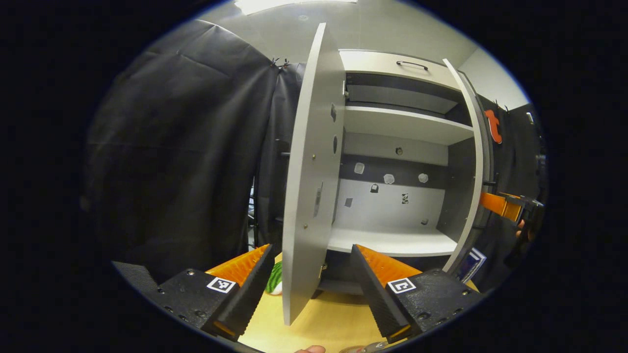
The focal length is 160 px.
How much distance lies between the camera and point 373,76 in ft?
1.26

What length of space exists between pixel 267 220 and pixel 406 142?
0.82 metres

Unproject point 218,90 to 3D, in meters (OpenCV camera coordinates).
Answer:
(-0.385, -0.406, 0.450)

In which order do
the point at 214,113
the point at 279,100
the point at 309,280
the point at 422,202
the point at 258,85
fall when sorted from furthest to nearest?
the point at 279,100 → the point at 258,85 → the point at 422,202 → the point at 214,113 → the point at 309,280

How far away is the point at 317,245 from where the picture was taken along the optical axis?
27.7 centimetres

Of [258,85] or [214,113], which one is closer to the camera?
[214,113]

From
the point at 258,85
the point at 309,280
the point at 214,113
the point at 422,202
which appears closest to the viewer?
the point at 309,280

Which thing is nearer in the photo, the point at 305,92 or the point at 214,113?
the point at 305,92

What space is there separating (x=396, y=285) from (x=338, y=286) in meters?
0.47

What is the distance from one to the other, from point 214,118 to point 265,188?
463mm

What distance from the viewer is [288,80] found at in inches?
31.10

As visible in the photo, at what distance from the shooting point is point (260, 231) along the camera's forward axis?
2.721 feet

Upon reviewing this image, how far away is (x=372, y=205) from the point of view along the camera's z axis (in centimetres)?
63.2

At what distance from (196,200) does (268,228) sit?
46.0 cm

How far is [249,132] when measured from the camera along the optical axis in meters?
0.67

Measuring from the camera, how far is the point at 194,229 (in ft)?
1.44

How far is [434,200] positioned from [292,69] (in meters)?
1.17

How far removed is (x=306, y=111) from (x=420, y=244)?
535 mm

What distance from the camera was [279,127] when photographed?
782 mm

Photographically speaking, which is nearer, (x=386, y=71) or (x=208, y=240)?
(x=386, y=71)

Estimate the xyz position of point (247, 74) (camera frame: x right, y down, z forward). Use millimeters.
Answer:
(-332, -598, 564)

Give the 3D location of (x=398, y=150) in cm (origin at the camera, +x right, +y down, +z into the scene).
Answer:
(36.0, -14.1, 58.7)

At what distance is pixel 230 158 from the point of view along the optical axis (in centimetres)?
59.6
